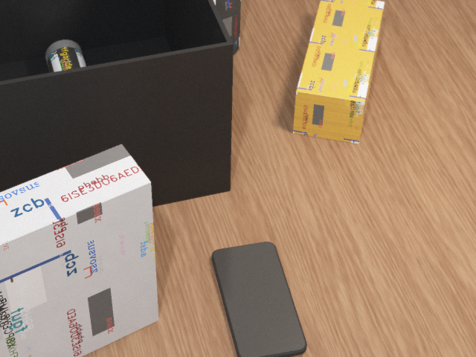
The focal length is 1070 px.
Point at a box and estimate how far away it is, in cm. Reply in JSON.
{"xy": [338, 70], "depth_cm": 130.4}
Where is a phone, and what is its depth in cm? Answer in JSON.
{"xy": [258, 301], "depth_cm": 113.7}
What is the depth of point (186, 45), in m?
1.317
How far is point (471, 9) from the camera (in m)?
1.508
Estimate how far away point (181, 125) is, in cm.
115.9
